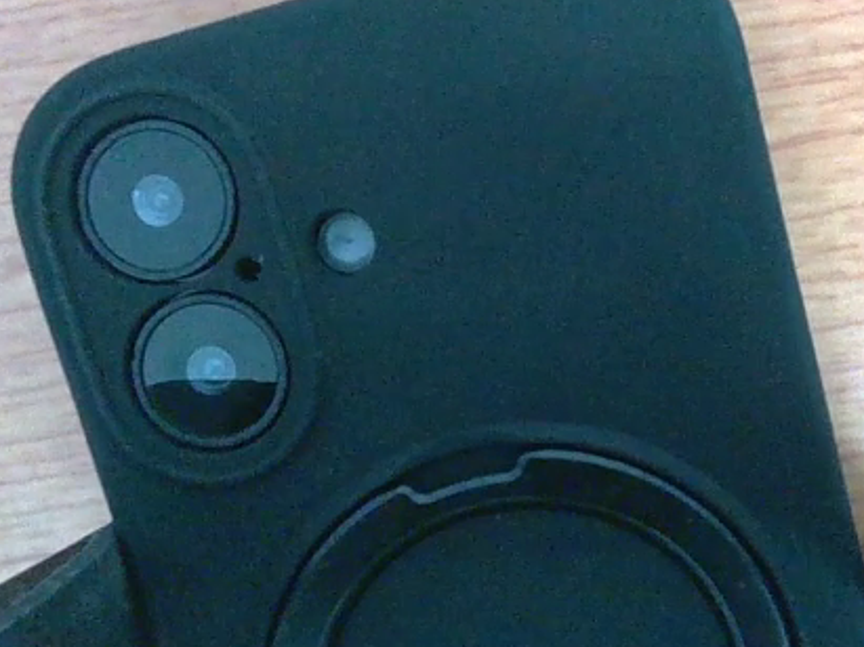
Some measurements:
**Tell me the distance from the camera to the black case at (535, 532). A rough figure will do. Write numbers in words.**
eight centimetres

